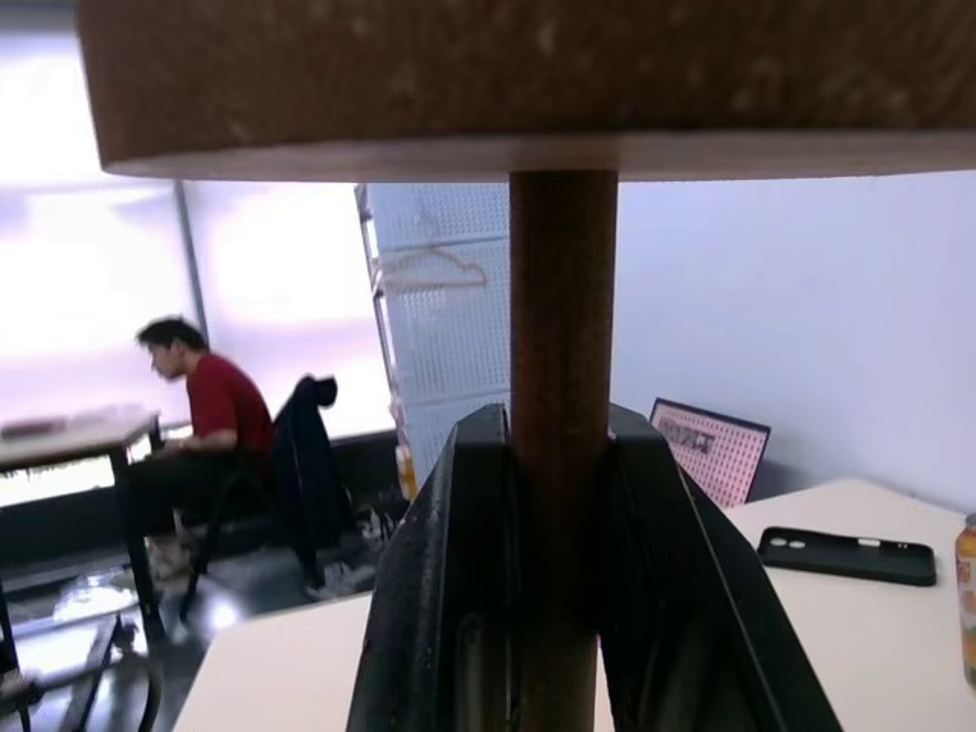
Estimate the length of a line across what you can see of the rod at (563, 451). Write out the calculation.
True size ≈ 1.1 cm
Endpoints: (514, 451), (603, 451)
Apparent size = 603 - 514 = 89 px
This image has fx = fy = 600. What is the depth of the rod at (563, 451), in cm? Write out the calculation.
Distance from the camera = focal length · true size / apparent size = 600 · 1.1 / 89 = 7.4 cm
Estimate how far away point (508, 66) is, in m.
0.048
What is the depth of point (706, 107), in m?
0.048
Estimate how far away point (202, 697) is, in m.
0.485
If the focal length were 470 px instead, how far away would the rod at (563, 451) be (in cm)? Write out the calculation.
Distance from the camera = focal length · true size / apparent size = 470 · 1.1 / 89 = 5.8 cm
